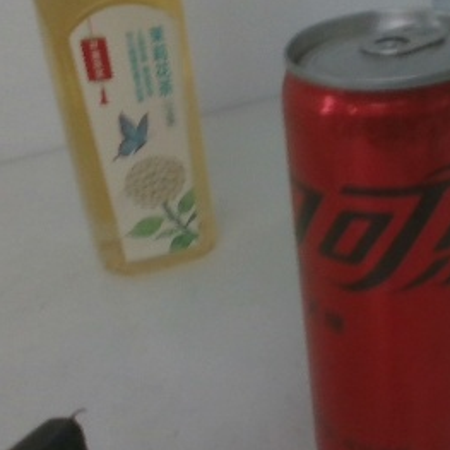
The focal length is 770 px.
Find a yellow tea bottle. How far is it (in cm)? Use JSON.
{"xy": [129, 117], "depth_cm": 34.2}
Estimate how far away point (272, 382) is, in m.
0.32
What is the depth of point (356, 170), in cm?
18.3
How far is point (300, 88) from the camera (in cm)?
18.5
